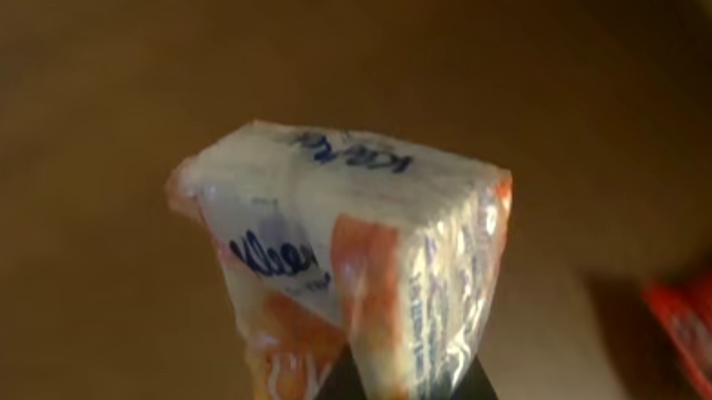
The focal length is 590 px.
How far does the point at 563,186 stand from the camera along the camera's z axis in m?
0.357

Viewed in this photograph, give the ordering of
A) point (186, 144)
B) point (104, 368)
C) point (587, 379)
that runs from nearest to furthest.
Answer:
point (104, 368)
point (186, 144)
point (587, 379)

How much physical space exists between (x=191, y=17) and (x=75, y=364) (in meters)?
0.185

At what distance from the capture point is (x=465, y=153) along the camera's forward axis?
0.346 m

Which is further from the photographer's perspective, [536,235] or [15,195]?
[536,235]

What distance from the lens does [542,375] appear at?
0.331 m

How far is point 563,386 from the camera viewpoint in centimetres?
33.2

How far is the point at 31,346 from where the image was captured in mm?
282

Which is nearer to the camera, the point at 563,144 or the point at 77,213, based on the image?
the point at 77,213

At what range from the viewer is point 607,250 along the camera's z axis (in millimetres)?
355

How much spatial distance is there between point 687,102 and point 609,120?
0.230ft

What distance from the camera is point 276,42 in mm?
335

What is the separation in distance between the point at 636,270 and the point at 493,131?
12.4cm

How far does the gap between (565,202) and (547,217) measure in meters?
0.017

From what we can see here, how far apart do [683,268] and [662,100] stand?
114mm

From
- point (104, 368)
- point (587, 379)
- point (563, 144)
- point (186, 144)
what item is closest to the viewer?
point (104, 368)

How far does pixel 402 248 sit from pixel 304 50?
0.948ft

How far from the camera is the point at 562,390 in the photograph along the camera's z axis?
1.088 ft

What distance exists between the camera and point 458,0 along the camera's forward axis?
36.7 centimetres

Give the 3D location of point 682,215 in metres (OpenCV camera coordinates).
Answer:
(0.215, 0.010, 0.372)

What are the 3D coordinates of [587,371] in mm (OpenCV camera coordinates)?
(134, 99, 337)

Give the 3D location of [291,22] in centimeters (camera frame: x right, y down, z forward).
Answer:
(-3.7, -10.3, 33.9)

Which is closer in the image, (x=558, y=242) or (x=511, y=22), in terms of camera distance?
(x=558, y=242)
